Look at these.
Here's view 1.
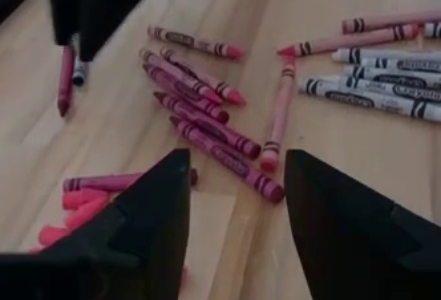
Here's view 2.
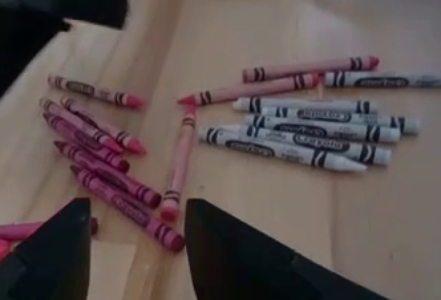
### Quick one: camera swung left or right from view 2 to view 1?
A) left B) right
A

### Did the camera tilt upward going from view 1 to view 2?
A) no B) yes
B

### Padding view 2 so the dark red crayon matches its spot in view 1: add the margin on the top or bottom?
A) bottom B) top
A

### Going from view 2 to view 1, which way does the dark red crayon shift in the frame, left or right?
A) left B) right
B

